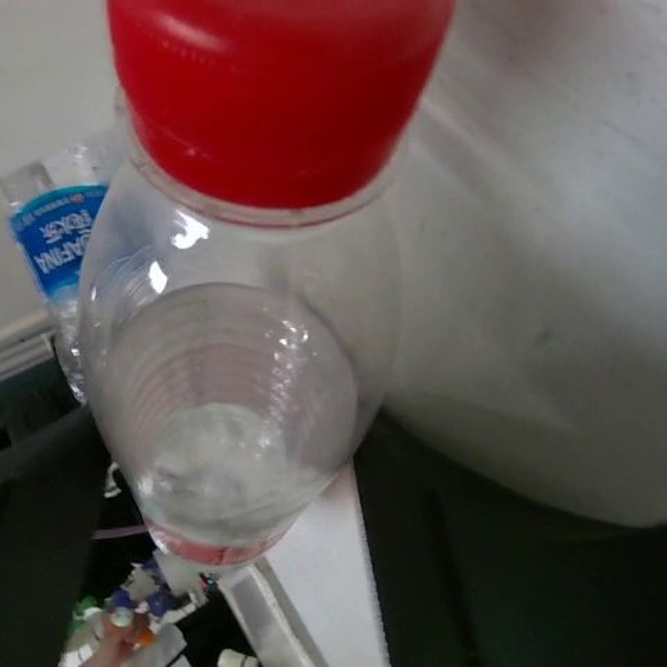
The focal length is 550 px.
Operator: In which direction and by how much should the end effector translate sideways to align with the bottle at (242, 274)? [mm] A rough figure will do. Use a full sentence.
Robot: Measured sideways from the fingers, the position of the bottle at (242, 274) is 4mm right.
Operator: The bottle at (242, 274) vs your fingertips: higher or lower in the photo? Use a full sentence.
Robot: The bottle at (242, 274) is higher in the photo.
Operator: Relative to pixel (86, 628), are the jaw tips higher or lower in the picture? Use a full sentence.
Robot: In the picture, the jaw tips appear higher than pixel (86, 628).
